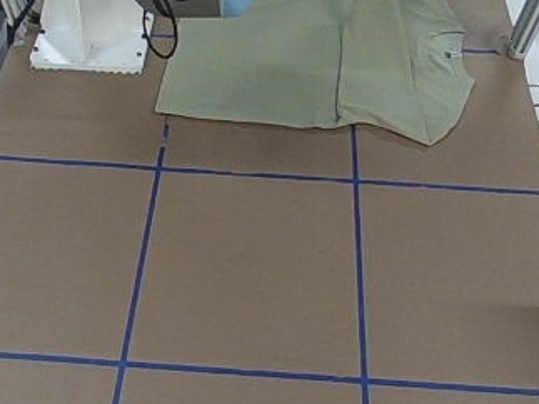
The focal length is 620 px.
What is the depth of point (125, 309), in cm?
107.9
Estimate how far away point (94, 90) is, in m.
1.381
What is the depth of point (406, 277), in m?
1.116
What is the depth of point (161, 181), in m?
1.235
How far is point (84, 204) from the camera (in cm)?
119.8
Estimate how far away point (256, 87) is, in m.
1.386
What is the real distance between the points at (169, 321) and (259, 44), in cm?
70.9
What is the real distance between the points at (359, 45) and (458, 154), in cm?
35.6
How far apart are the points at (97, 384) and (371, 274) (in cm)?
51.1
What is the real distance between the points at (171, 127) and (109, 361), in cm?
51.4
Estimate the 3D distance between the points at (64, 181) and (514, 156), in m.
0.923
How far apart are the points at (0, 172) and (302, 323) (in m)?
0.674
